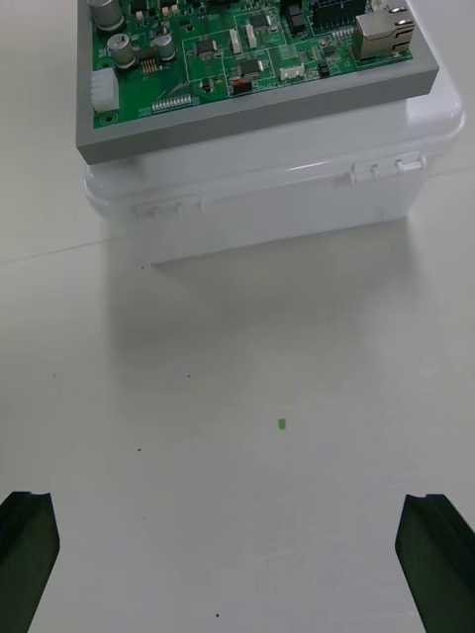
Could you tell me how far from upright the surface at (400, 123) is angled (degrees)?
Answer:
17
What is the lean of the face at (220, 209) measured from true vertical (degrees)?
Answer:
8
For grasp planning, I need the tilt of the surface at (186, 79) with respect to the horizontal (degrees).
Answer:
2
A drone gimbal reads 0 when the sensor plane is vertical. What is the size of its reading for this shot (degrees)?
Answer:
68
